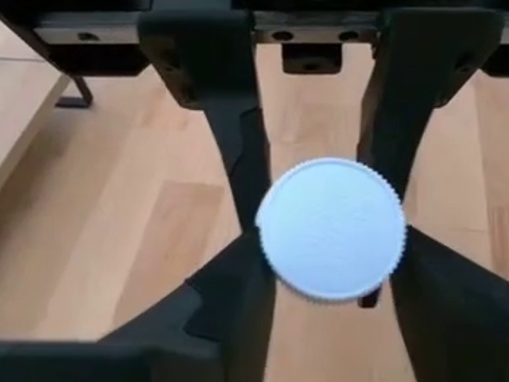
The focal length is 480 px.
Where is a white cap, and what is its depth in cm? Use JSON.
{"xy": [330, 228], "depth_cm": 8.4}
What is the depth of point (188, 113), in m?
0.407
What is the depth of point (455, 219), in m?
0.323
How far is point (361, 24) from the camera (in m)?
0.140
